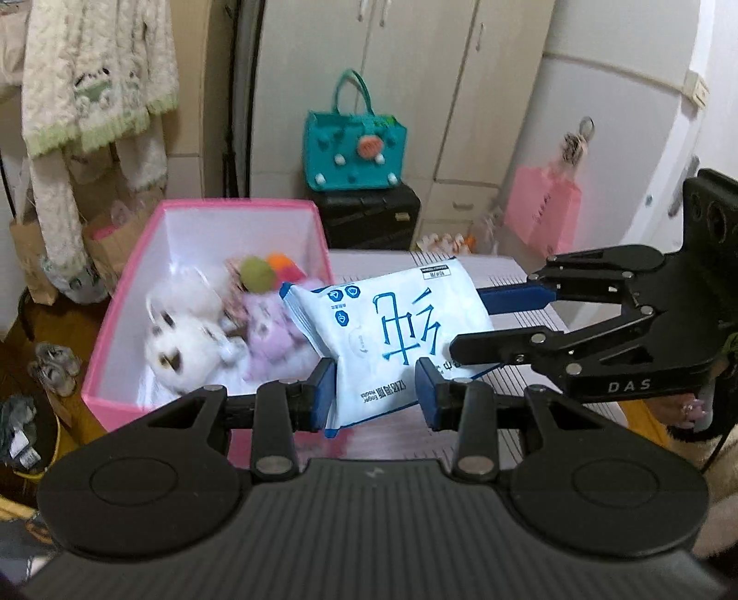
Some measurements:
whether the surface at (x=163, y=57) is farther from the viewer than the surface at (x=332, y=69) No.
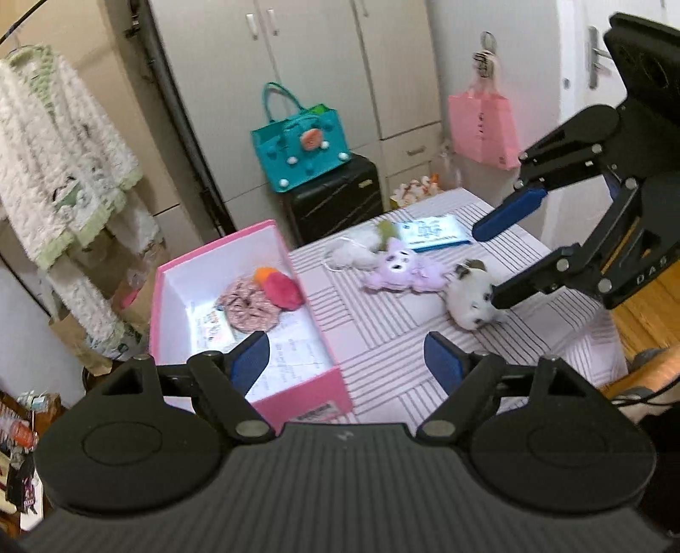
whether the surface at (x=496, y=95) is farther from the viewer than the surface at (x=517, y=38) Yes.
